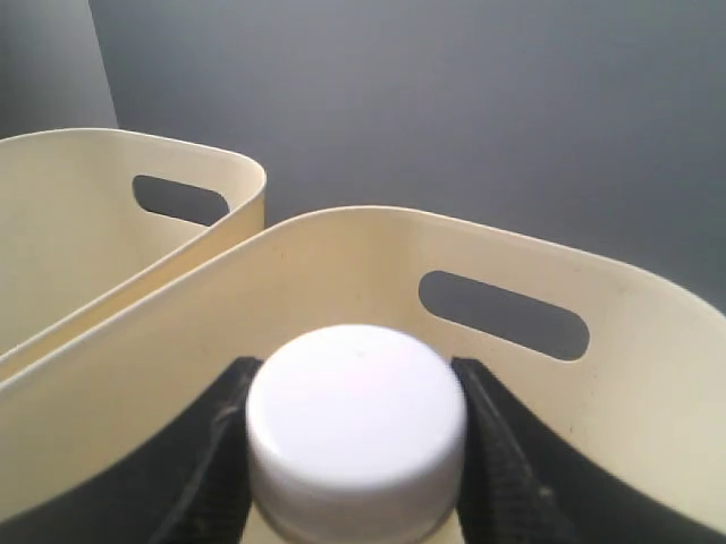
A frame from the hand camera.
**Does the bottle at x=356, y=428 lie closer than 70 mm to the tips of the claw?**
yes

